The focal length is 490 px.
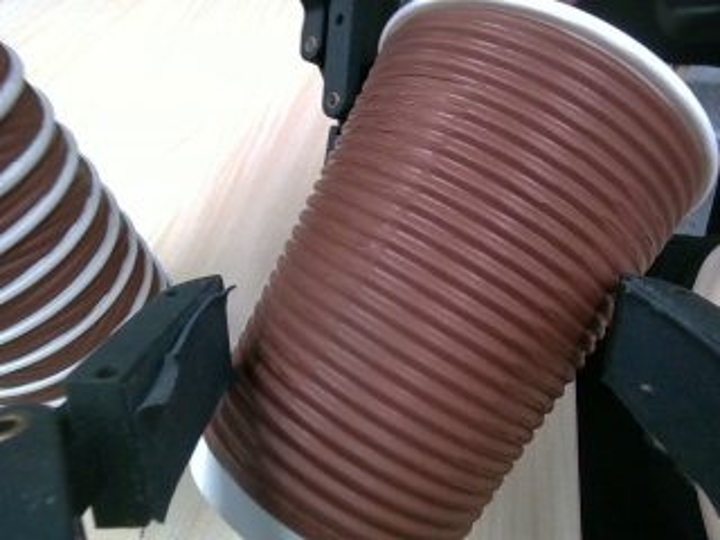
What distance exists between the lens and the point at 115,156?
343mm

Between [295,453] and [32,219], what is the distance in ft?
0.382

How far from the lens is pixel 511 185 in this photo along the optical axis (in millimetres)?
77

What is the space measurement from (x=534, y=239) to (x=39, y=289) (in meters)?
0.154

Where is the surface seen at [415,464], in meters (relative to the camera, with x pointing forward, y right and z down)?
(0.082, 0.009, 0.033)

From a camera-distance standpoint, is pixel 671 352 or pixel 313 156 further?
pixel 313 156

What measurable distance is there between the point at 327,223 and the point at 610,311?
0.055 metres

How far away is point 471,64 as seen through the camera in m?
0.080

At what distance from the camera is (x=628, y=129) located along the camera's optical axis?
9.1 cm

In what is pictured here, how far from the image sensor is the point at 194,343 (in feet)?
0.263

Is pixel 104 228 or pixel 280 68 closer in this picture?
pixel 104 228

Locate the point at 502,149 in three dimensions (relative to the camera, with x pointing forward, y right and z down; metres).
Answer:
(0.078, 0.023, -0.019)

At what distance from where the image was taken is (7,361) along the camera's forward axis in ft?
0.549

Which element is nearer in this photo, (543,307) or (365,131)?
(543,307)

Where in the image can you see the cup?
[455,280]

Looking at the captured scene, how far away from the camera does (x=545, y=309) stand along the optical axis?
0.082m

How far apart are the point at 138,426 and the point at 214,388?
0.024 metres

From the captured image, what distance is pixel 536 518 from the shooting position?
176 mm
